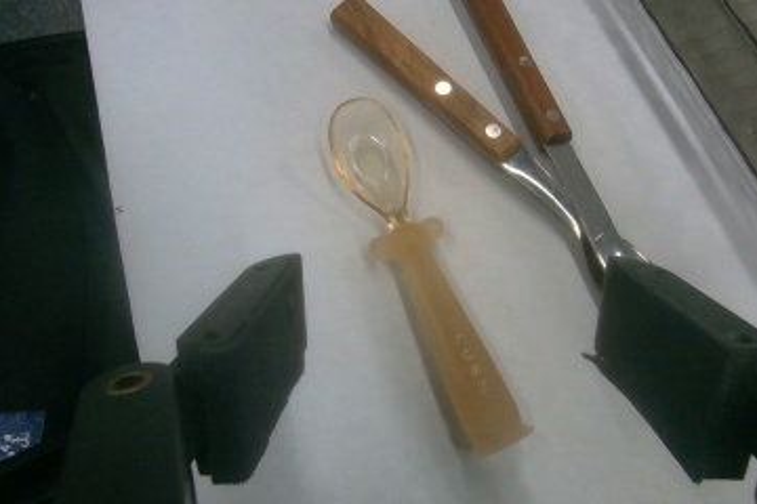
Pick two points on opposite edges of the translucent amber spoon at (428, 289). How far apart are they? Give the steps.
Actual size ≈ 14.1 cm
Opposite edges: (348, 101), (497, 451)
Size in the image = √((497 − 348)² + (451 − 101)²) = 380 px
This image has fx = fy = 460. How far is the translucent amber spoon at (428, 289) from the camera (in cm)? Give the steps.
Distance from the camera = focal length × actual size ÷ size in the image = 460 × 14.1 ÷ 380 = 17.1 cm
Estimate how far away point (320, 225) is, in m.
0.171
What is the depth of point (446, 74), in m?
0.182
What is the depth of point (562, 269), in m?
0.171
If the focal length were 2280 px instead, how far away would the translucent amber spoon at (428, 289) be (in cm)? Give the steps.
Distance from the camera = focal length × actual size ÷ size in the image = 2280 × 14.1 ÷ 380 = 84.6 cm
